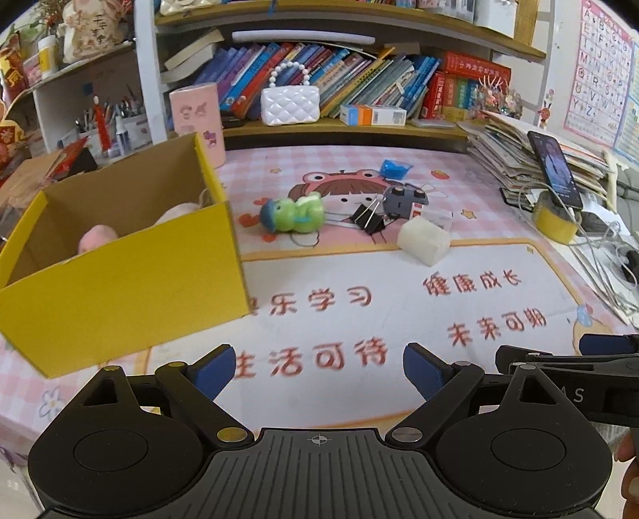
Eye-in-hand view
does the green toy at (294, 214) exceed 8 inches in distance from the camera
yes

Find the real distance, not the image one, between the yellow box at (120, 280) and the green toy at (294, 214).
From the yellow box at (120, 280) to the green toy at (294, 214) it is 8.2 inches.

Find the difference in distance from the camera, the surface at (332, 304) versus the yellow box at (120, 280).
The surface at (332, 304) sits deeper in the scene than the yellow box at (120, 280), by 4.0 inches.

